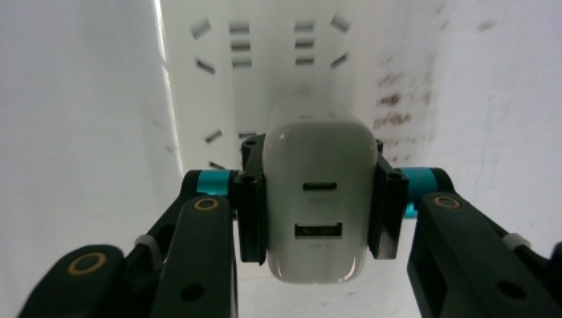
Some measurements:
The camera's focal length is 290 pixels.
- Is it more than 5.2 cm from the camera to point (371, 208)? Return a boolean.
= True
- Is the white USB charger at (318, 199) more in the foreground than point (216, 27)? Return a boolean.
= True
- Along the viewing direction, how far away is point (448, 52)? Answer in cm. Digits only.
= 14.9
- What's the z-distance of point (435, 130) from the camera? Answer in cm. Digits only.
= 16.2
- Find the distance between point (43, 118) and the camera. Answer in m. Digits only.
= 0.138
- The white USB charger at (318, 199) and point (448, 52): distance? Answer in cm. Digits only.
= 12.0
